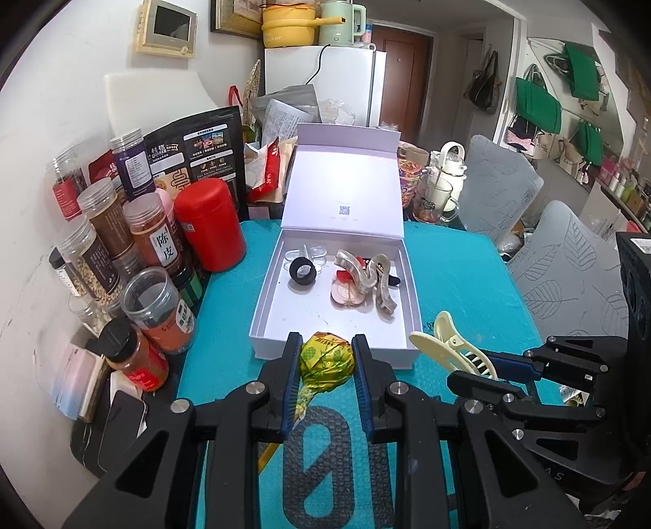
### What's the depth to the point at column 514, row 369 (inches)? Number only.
4.8

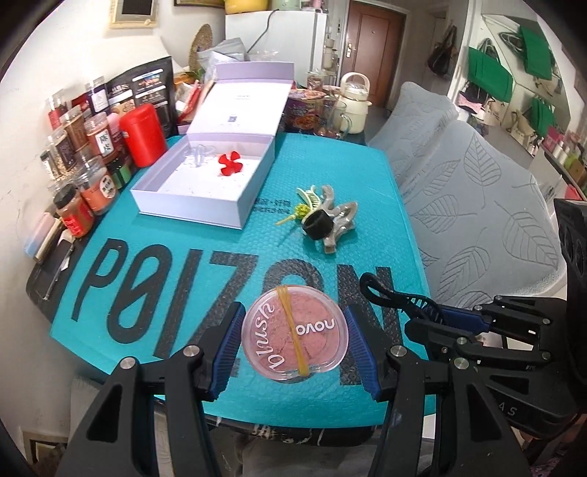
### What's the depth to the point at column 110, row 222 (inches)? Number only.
13.7

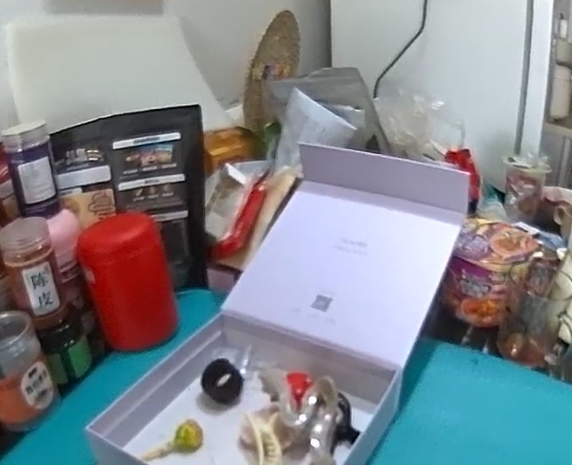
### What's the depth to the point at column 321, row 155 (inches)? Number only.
26.8

